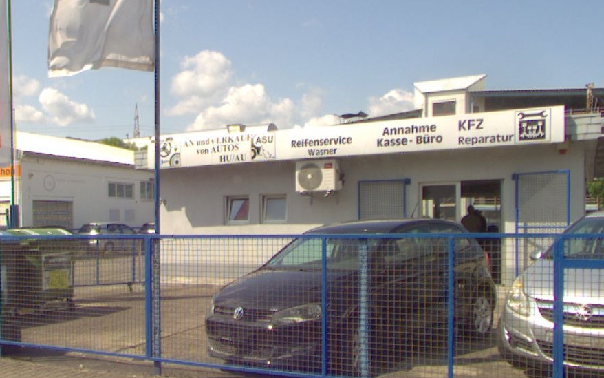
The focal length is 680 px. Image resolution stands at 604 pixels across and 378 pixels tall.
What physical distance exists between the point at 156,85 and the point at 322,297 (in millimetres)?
2387

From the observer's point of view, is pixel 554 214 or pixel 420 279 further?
pixel 554 214

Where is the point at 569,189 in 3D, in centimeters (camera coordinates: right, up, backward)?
(477, -3, -1345)

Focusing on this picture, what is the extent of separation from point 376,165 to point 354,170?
507mm

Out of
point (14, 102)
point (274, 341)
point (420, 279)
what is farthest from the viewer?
point (14, 102)

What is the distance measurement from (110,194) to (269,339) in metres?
30.0

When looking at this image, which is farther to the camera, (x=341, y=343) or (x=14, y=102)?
(x=14, y=102)

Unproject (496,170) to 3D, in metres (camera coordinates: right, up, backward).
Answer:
(3.72, 0.32, -14.27)

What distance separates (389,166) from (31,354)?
30.9 ft

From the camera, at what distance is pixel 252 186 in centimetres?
1614

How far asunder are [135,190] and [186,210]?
68.7ft

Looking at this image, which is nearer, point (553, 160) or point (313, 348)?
point (313, 348)

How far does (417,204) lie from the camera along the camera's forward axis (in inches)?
582

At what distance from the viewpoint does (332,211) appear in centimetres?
1543

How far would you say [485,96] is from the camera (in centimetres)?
7751

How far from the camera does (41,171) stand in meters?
29.5

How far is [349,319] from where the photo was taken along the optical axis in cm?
622

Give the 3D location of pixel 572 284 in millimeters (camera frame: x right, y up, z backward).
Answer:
(1787, -634, -4939)

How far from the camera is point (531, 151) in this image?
14048 millimetres

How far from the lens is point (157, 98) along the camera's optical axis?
616cm

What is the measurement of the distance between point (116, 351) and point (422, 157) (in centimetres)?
883

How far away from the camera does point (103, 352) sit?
749cm

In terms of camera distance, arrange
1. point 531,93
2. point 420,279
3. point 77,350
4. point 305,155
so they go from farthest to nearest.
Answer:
point 531,93
point 305,155
point 77,350
point 420,279
